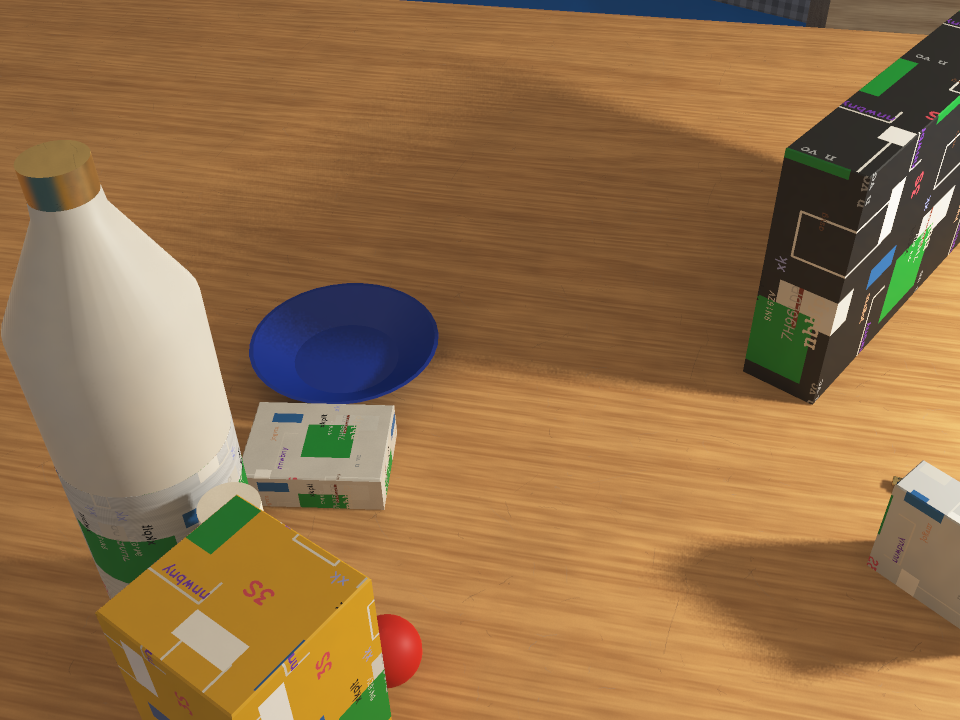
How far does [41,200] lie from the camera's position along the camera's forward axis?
1.378ft

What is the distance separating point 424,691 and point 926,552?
0.297 meters

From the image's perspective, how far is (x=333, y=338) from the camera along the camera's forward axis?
81.5cm

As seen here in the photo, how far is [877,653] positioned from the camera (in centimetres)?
59.8

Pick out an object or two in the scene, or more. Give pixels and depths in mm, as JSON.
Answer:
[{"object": "bottle", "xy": [115, 367], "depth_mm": 445}]

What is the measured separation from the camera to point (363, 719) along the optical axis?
1.380 feet

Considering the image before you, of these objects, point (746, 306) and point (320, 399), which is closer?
point (320, 399)

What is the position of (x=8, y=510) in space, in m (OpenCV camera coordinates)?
(-0.312, 0.100, 0.694)

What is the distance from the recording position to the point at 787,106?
3.573ft

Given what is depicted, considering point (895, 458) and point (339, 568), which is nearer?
point (339, 568)

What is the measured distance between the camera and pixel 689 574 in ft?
2.109

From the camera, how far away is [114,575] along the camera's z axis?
541 millimetres

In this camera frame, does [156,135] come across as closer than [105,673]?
No

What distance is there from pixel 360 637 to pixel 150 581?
7.9 cm

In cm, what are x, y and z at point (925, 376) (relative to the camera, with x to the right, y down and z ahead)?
(32.9, 1.2, 77.3)

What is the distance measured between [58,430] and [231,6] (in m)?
0.980

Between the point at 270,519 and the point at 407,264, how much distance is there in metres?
0.512

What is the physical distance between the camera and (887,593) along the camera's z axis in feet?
2.064
